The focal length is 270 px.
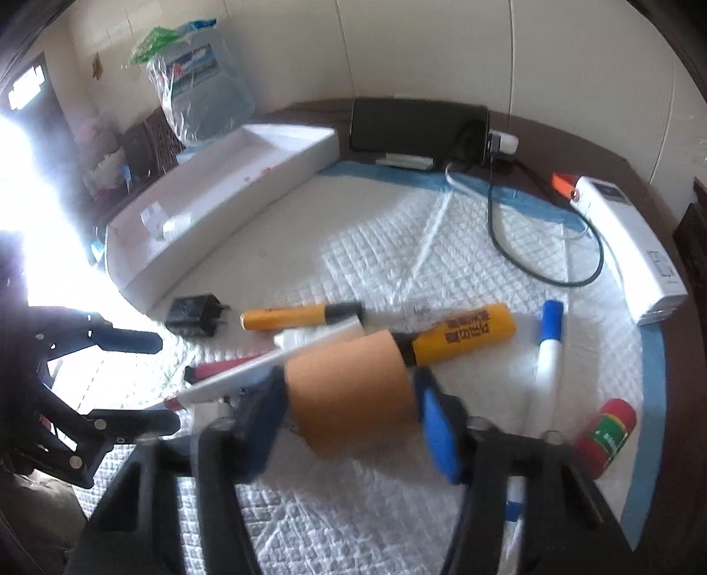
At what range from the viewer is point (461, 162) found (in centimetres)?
22.9

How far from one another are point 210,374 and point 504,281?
190 millimetres

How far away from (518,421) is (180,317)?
21.7 centimetres

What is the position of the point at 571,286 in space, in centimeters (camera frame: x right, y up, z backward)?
(15.5, 0.8, -14.6)

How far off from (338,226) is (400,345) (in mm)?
120

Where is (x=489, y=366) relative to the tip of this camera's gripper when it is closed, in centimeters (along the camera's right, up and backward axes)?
(7.3, 0.0, -0.1)

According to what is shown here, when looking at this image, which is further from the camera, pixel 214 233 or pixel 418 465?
pixel 214 233

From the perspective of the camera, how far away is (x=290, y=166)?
23.8cm

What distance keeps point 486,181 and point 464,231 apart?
0.266 feet

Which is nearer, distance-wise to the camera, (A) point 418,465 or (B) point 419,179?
(A) point 418,465

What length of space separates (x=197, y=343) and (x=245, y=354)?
4.2 centimetres

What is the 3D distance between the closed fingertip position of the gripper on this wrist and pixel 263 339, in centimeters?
6.8

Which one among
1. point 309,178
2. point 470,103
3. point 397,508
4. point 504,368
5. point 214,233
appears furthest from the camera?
point 470,103

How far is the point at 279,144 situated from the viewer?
339mm

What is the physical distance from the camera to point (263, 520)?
0.096 metres

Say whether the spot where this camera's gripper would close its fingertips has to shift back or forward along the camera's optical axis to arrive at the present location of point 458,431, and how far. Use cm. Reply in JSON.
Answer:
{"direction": "back", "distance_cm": 6.1}

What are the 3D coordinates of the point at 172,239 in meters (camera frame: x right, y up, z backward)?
(-0.147, 0.048, -0.184)

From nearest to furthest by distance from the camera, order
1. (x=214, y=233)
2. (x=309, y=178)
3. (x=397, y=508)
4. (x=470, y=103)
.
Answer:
(x=397, y=508)
(x=214, y=233)
(x=309, y=178)
(x=470, y=103)

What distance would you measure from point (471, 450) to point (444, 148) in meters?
0.261

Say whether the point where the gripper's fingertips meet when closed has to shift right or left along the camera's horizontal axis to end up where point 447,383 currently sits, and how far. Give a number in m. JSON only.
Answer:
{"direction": "right", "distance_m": 0.048}

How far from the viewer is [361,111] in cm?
24.5

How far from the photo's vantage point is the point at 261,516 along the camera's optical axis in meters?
0.098

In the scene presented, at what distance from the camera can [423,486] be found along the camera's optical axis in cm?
10.1

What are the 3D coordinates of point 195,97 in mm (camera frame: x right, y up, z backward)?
(-398, 509, -463)

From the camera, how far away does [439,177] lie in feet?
0.767

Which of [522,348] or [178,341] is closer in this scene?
[522,348]

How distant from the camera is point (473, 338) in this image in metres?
0.132
